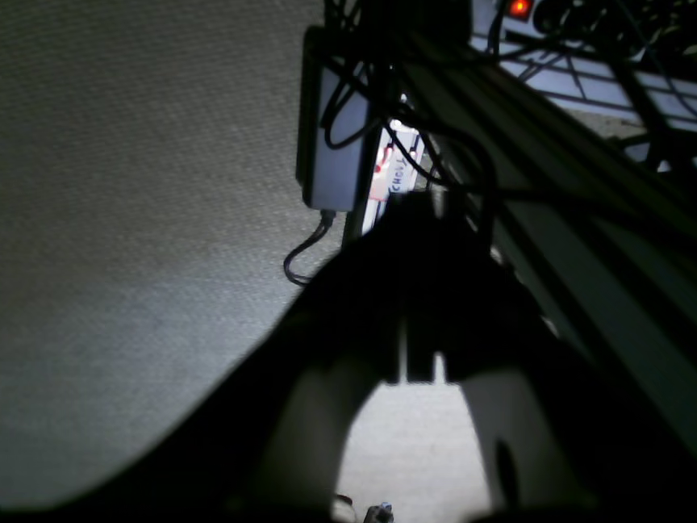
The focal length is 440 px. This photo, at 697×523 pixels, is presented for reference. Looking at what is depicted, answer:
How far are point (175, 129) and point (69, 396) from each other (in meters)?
0.608

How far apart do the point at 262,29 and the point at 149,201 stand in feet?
1.044

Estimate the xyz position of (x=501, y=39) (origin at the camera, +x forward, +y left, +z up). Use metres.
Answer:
(0.514, -0.187, 0.271)

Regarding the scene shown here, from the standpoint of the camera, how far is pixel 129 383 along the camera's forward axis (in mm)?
955

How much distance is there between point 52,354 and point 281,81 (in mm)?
665

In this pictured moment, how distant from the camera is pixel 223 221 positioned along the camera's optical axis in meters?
0.775

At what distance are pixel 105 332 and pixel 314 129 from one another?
0.574 metres

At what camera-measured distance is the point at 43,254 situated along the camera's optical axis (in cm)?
79.1

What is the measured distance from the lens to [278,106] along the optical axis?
0.677 meters

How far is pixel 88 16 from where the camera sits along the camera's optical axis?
0.622 meters

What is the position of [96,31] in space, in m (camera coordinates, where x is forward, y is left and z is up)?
(0.630, 0.320, 0.297)

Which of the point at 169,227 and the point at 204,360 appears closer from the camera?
the point at 169,227

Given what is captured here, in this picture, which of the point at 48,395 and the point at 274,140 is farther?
the point at 48,395

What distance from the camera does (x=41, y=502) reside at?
112.8 cm

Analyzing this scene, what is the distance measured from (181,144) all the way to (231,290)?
0.891 ft

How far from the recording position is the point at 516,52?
521 mm

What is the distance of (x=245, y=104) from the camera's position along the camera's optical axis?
0.676 m

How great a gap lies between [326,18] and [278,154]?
0.214 m

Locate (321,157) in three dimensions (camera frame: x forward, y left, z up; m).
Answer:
(0.619, 0.033, 0.142)

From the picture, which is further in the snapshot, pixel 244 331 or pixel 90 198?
pixel 244 331

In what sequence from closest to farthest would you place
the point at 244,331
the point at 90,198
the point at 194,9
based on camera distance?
the point at 194,9 < the point at 90,198 < the point at 244,331

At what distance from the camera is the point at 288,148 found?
2.331 feet

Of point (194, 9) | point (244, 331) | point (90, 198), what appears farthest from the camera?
point (244, 331)
